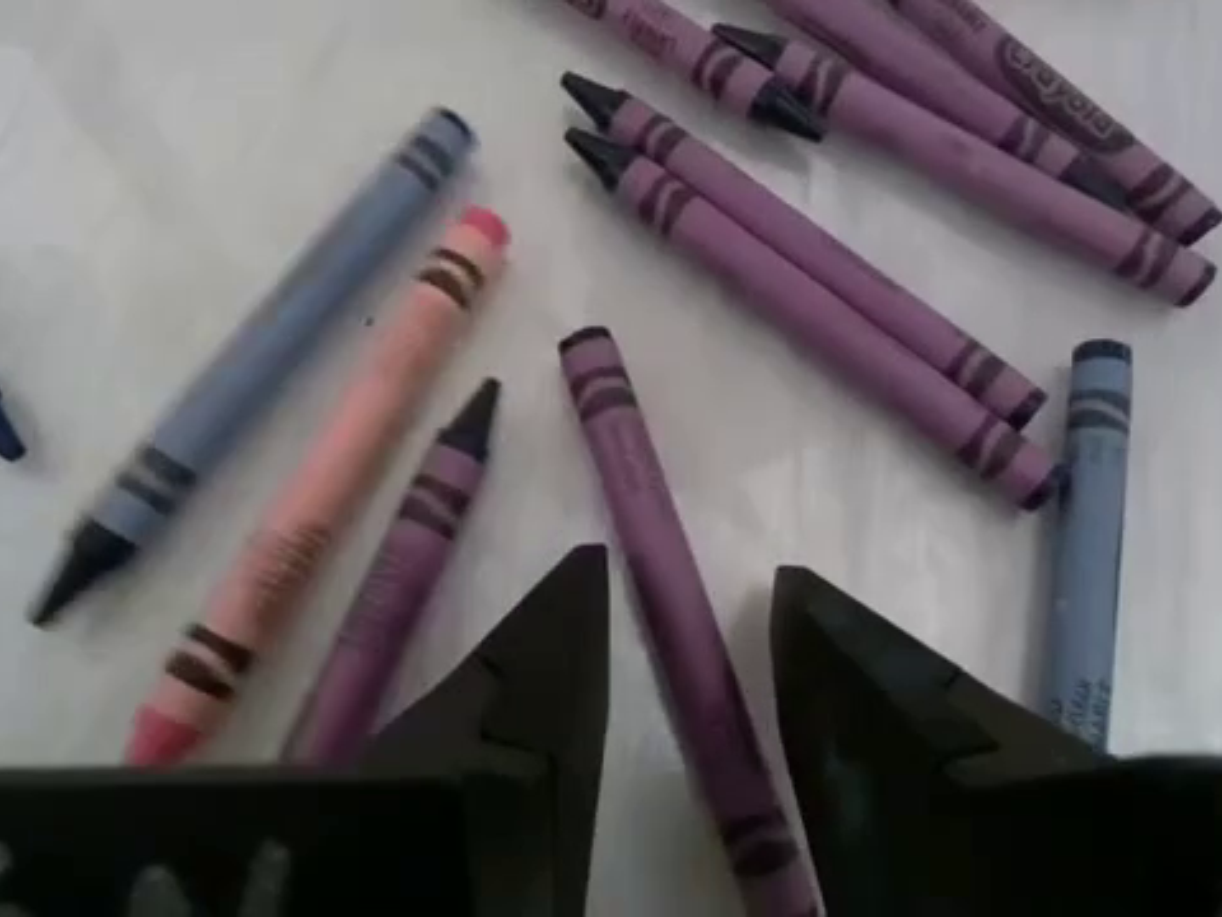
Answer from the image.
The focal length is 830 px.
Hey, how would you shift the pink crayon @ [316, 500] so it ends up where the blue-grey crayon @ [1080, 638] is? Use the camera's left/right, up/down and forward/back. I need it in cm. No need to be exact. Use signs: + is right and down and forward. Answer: (10, 2, 0)
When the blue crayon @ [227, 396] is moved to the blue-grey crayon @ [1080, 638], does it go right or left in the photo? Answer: right
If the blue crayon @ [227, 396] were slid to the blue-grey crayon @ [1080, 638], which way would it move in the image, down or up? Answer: down
